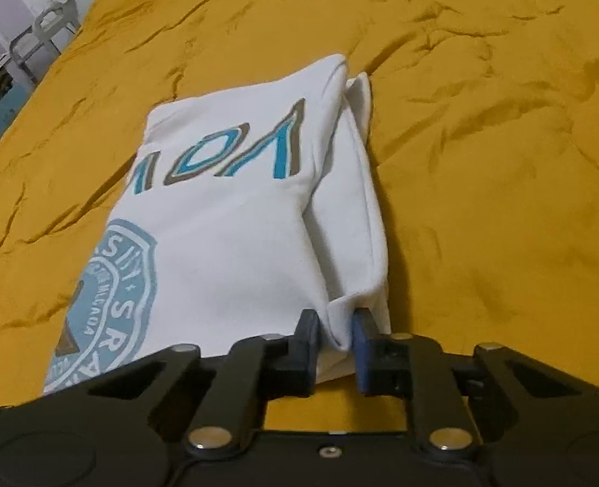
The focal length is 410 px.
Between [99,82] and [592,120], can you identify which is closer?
[592,120]

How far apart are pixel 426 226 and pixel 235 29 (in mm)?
542

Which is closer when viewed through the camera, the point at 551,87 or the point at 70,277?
the point at 551,87

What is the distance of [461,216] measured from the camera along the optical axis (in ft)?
0.69

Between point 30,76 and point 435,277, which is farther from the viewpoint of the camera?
point 30,76

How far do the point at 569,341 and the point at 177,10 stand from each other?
113.3 centimetres

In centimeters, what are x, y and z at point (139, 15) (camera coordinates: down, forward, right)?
(-75.7, 115.4, -55.9)

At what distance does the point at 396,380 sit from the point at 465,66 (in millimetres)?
293

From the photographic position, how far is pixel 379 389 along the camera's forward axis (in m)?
0.10

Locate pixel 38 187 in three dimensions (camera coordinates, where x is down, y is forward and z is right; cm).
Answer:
(-8.8, 57.7, -43.6)

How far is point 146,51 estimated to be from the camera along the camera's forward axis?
787 mm

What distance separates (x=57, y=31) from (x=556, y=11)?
196.1cm

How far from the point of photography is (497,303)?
17.5cm

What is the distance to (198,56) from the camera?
0.59m

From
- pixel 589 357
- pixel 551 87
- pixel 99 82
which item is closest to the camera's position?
pixel 589 357

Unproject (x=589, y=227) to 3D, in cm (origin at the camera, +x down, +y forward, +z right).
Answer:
(-0.7, 17.0, 14.7)

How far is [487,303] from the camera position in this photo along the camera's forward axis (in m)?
0.18

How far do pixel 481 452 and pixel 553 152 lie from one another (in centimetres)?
21.4

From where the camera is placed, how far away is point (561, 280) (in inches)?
6.52

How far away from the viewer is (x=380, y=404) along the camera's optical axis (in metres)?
0.15

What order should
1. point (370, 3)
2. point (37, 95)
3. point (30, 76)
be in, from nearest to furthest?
point (370, 3)
point (37, 95)
point (30, 76)

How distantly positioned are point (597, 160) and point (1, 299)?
612 mm

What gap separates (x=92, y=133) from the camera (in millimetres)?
595
